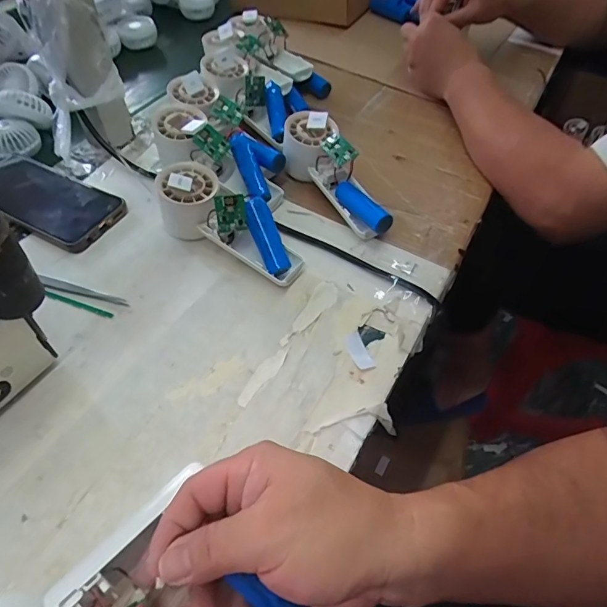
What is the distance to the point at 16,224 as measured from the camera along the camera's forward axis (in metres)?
0.44

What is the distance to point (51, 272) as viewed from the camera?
415 millimetres

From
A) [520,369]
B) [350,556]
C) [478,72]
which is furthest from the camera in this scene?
[520,369]

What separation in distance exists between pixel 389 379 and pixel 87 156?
42.4cm

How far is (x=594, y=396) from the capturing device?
3.769ft

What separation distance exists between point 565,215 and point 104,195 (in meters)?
0.47

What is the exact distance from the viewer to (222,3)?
81.2 centimetres

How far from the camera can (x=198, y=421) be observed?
336 mm

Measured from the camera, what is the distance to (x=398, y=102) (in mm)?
621

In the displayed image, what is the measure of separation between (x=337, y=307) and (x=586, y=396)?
1.05 metres

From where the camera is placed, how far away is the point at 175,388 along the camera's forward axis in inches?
13.69

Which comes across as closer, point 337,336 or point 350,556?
point 350,556

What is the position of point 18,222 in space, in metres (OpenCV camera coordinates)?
(-0.280, -0.079, 0.439)

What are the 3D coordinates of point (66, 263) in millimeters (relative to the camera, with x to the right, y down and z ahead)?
(-223, -38, 422)

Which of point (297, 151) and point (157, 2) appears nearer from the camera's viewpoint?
point (297, 151)

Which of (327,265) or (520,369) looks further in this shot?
(520,369)

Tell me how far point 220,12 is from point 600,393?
123.0 centimetres

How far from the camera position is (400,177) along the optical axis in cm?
51.2

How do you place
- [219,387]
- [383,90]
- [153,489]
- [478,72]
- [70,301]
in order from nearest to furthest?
[153,489] < [219,387] < [70,301] < [478,72] < [383,90]

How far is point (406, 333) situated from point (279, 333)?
109 mm

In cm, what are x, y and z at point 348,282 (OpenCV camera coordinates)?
(4.2, -2.0, 41.7)

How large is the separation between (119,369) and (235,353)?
0.301 ft

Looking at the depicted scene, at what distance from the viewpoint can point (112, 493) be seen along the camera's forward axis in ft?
1.00
